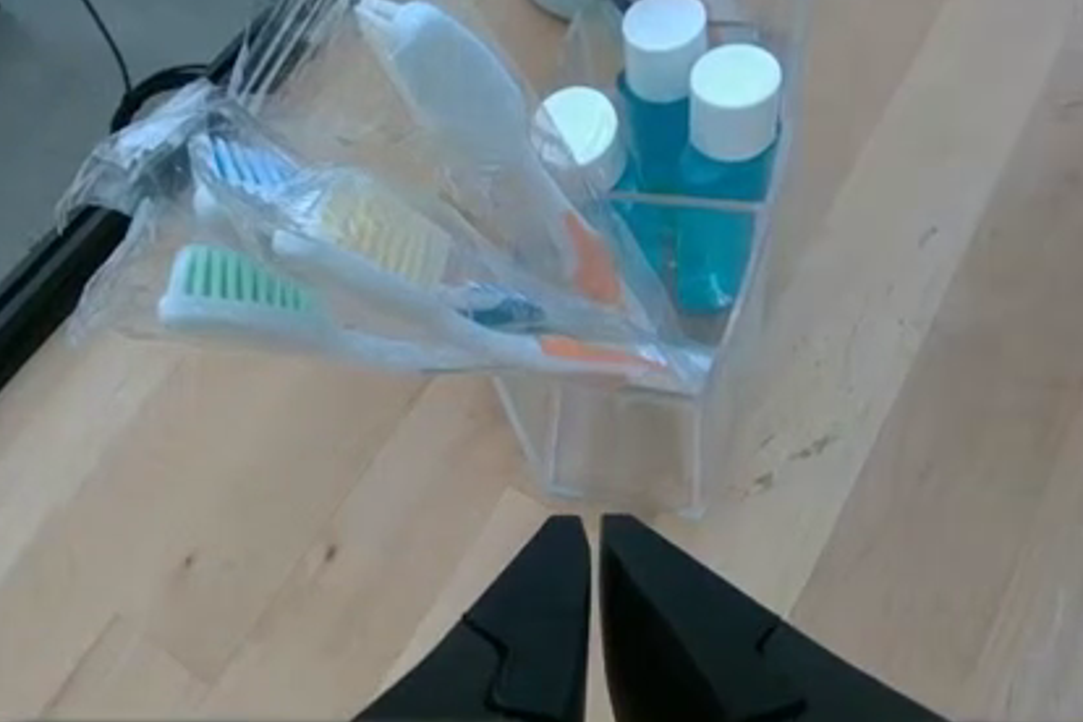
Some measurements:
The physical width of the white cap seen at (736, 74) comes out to 2.1 cm.
